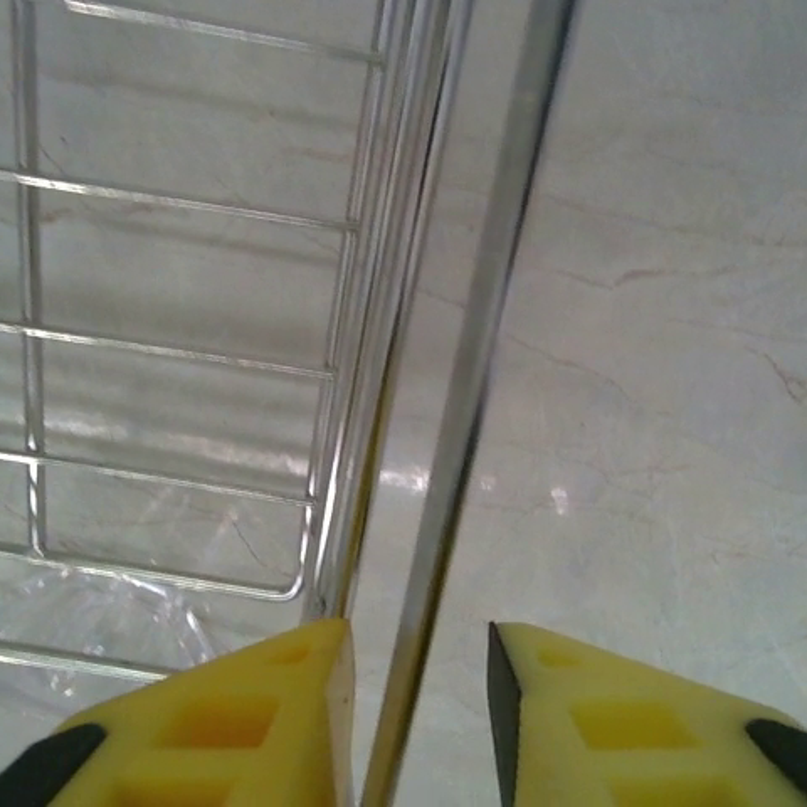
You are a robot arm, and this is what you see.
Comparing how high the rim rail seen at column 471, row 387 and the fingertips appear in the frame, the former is higher.
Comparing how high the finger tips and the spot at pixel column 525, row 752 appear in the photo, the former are higher.
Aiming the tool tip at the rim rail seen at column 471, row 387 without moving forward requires 13 mm right and 3 mm up.
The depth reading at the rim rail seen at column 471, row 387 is 166 mm.
